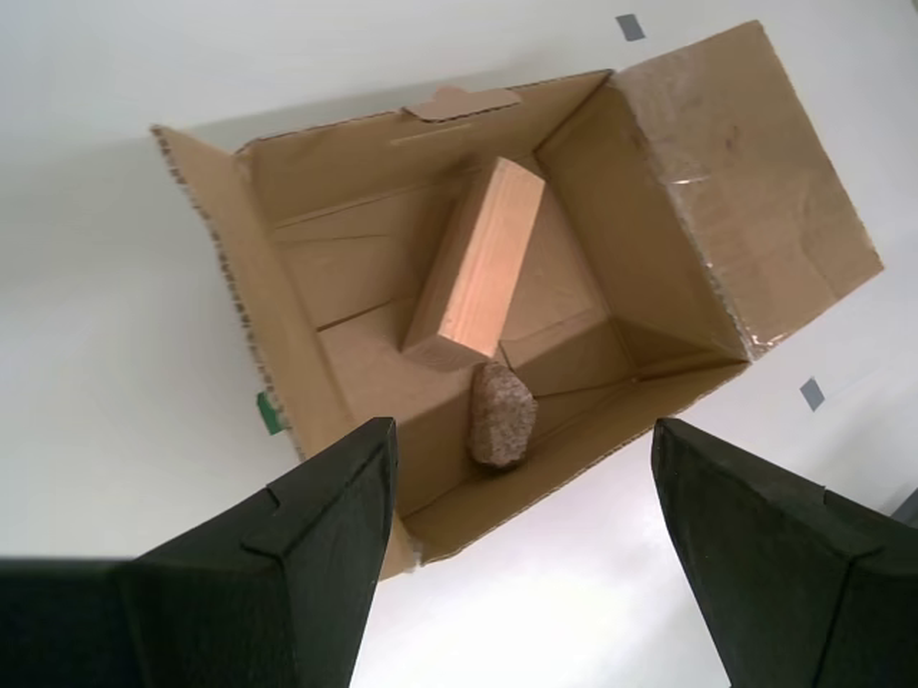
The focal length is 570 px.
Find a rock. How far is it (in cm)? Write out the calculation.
Position in the image: (505, 407)
Endpoints: (499, 468), (506, 368)
Size in pixels = √((506 − 499)² + (468 − 368)²) = 100 px
True size ≈ 6.4 cm
Depth = focal length × true size / size in pixels = 570 × 6.4 / 100 = 36.5 cm
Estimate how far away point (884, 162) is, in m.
0.625
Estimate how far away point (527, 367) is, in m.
0.395
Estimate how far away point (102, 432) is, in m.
0.298
